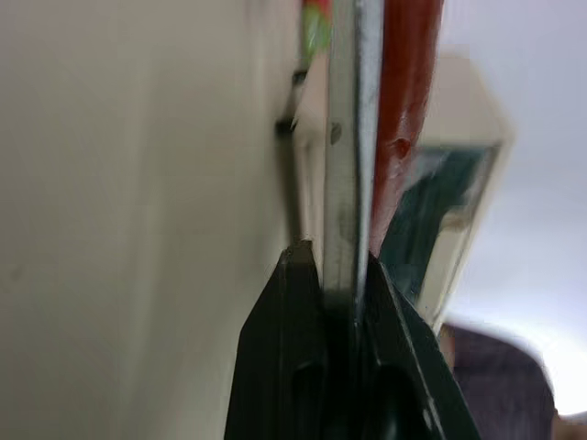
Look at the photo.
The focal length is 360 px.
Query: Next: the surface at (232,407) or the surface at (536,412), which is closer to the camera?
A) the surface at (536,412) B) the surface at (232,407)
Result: B
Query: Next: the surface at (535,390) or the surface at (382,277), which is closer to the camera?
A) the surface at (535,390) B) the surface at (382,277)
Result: B
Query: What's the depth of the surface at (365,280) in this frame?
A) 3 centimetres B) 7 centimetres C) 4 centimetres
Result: B
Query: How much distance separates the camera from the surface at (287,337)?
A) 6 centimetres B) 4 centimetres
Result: A
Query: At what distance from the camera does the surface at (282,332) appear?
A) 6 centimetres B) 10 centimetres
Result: A
